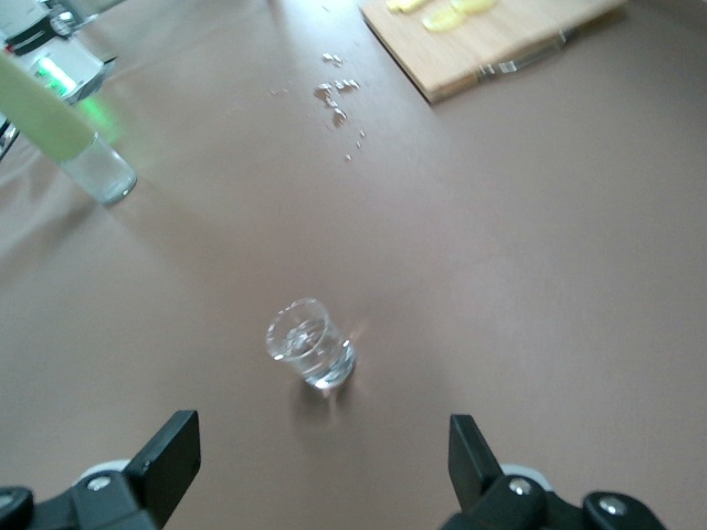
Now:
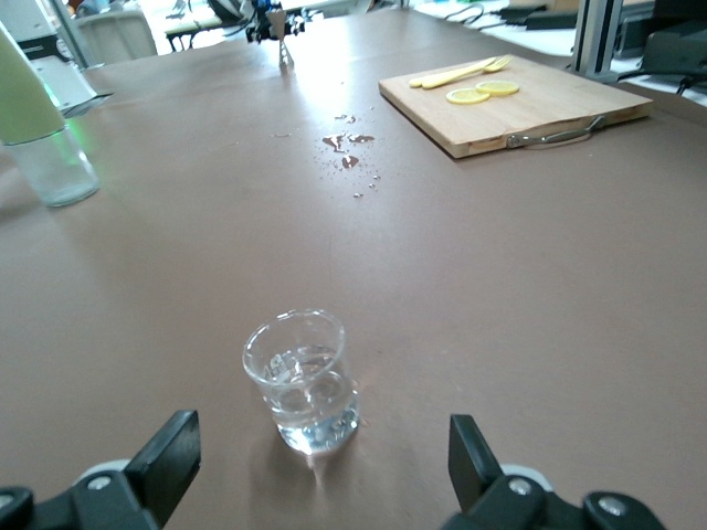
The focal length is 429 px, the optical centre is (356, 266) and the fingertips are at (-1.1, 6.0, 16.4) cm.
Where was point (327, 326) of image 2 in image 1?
[317, 308]
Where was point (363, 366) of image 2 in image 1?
[356, 319]
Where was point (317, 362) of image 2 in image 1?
[318, 329]
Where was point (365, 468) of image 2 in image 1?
[362, 394]
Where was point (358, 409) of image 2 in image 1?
[354, 353]
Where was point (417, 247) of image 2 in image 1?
[396, 208]
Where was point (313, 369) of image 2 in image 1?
[315, 336]
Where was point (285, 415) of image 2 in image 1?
[301, 370]
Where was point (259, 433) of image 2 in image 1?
[292, 377]
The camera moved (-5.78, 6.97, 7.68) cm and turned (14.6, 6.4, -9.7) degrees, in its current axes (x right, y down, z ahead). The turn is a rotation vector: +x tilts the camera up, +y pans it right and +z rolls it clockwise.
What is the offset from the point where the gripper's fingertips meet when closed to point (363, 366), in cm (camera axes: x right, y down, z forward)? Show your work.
In image 1: (356, 319)
Lens distortion: small
Corrected for the turn = (356, 319) rotated by (-14.6, -6.4, 9.7) degrees = (287, 432)
Parallax in x = 287 - 363 = -76 px
Pixels from centre = 287 - 356 = -69 px
Depth = (focal length * move right - pixels from centre * move ahead) / parallax = (429 * (-5.78) - (-69) * 7.68) / (-76) = (-2479.62 - (-529.92)) / (-76) = -1949.7 / (-76) = 25.7 cm
Right of the camera = (x - centre x) * depth / focal length = (363 - 356) * 25.7 / 429 = 0.4 cm
Down from the camera = (y - centre y) * depth / focal length = (366 - 266) * 25.7 / 429 = 6.0 cm
From the fingertips = (right, down, depth) - fingertips = (0.4, 6.0, 25.7) - (-1.1, 6.0, 16.4) = (1.5, 0.0, 9.3) cm
Between the fingers? no
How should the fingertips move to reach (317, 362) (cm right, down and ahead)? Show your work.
In image 1: (318, 329)
Lens distortion: small
Corrected for the turn = (318, 329) rotated by (-14.6, -6.4, 9.7) degrees = (243, 437)
Parallax in y = 437 - 362 = 75 px
Pixels from centre = 437 - 266 = 171 px
Depth = (focal length * move down - pixels from centre * move ahead) / parallax = (429 * 6.97 - 171 * 7.68) / 75 = (2990.13 - 1313.28) / 75 = 1676.85 / 75 = 22.4 cm
Right of the camera = (x - centre x) * depth / focal length = (317 - 356) * 22.4 / 429 = -2.0 cm
Down from the camera = (y - centre y) * depth / focal length = (362 - 266) * 22.4 / 429 = 5.0 cm
From the fingertips = (right, down, depth) - fingertips = (-2.0, 5.0, 22.4) - (-1.1, 6.0, 16.4) = (-0.9, -1.0, 6.0) cm
Between the fingers? no
